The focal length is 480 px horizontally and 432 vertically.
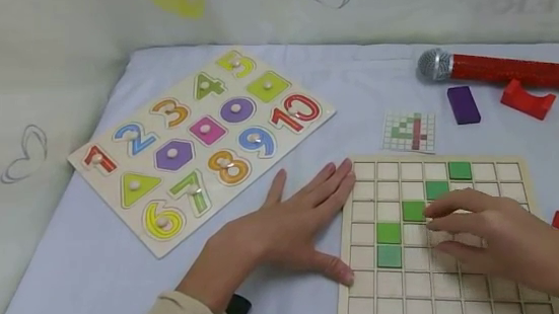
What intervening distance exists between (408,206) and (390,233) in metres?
0.042

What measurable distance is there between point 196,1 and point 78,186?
1.047 ft

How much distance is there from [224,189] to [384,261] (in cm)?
21.7

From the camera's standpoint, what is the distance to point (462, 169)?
570mm

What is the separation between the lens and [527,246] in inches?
15.56

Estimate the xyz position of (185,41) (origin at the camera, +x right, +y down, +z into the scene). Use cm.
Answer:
(-14.9, -20.8, 76.9)

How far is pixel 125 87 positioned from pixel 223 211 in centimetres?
30.4

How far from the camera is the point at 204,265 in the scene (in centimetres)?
46.7

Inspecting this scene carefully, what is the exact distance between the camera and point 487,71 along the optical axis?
0.611m

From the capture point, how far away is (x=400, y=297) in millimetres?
511

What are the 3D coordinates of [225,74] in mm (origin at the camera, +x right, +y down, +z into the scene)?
(-80, -139, 724)

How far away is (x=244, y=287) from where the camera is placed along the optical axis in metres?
0.551

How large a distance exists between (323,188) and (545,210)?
0.255 meters

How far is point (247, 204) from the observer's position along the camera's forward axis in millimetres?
602

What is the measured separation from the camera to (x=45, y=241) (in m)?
0.631

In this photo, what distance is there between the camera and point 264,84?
0.699 m

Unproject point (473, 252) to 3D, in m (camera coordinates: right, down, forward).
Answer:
(0.180, 0.098, 0.445)

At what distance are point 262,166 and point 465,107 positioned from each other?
0.281m
